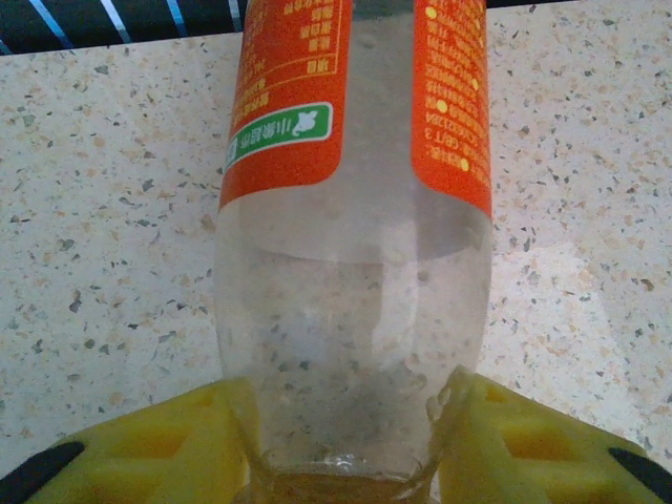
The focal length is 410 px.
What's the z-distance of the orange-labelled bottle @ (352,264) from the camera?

~7.0 cm

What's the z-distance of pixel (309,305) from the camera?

~7.0 cm

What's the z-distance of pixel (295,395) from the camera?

~7.0 cm

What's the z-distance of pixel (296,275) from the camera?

~7.2 cm

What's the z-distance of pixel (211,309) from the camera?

~11.3 cm

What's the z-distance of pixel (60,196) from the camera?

~11.6 cm

